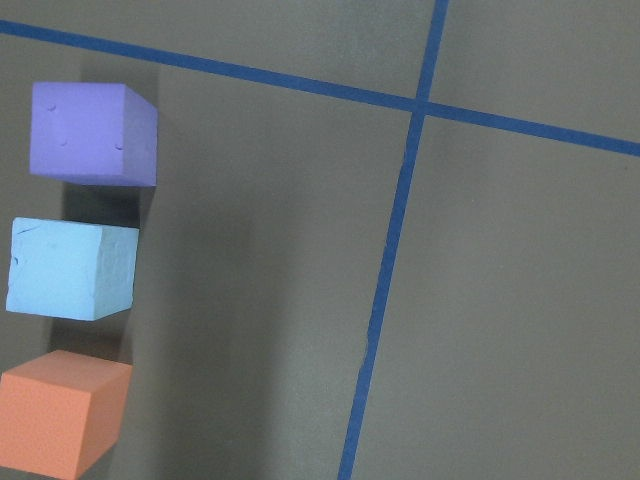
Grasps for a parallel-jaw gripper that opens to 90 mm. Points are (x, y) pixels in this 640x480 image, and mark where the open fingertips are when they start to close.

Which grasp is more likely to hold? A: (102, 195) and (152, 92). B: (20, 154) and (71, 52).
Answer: A

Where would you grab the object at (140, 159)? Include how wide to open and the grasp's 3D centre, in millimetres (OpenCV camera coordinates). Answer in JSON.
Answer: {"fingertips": [[70, 193], [132, 83]], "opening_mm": 90, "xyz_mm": [-156, -71, 328]}

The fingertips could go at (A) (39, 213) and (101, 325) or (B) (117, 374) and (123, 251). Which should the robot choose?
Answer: A

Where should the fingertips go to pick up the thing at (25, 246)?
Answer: [[62, 324], [79, 205]]

